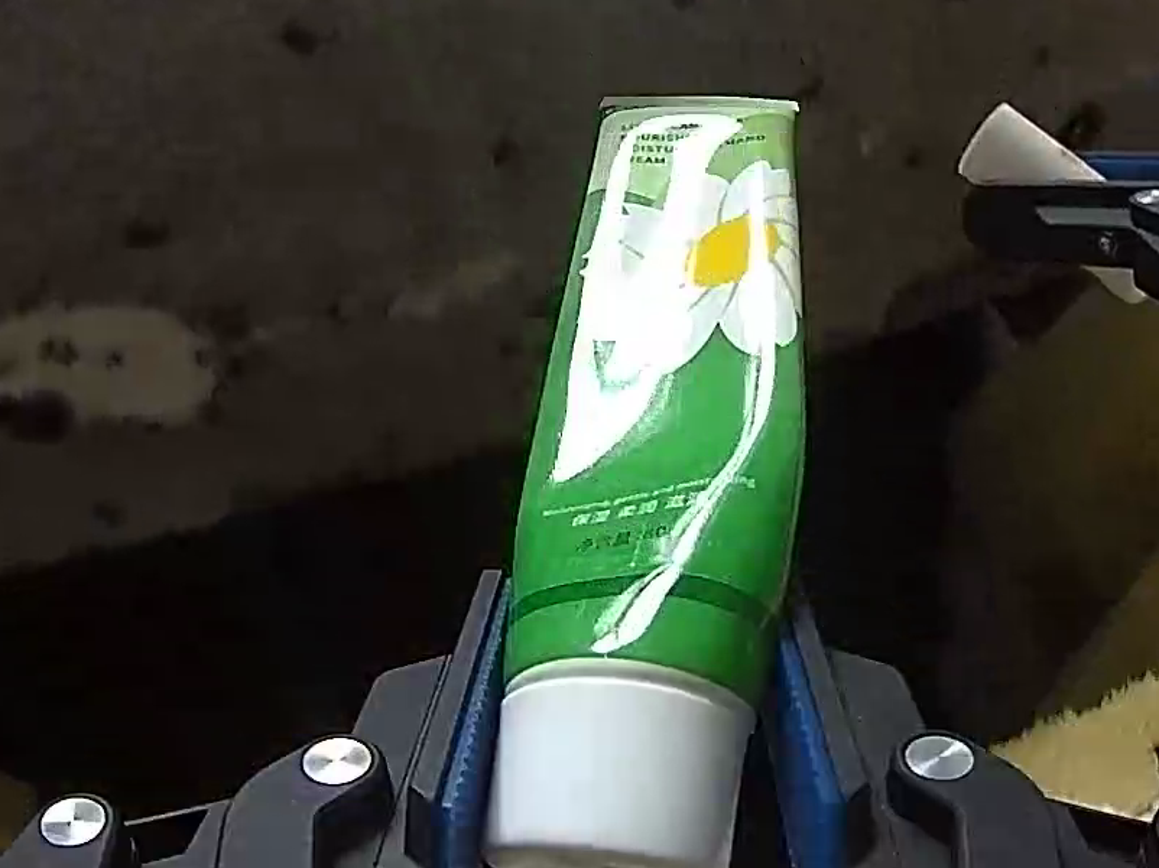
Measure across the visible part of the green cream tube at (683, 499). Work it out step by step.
Physical span ≈ 3.6 cm
Edge pixels: (524, 481), (799, 513)
Span in pixels = √((799 − 524)² + (513 − 481)²) = 277 px
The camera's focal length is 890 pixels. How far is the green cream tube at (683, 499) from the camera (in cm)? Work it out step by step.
Depth = focal length × physical span ÷ span in pixels = 890 × 3.6 ÷ 277 = 11.6 cm
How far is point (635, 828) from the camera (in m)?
0.079
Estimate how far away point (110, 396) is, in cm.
22.7
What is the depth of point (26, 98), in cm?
16.5
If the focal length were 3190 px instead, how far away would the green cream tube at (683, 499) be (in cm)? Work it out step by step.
Depth = focal length × physical span ÷ span in pixels = 3190 × 3.6 ÷ 277 = 41.5 cm
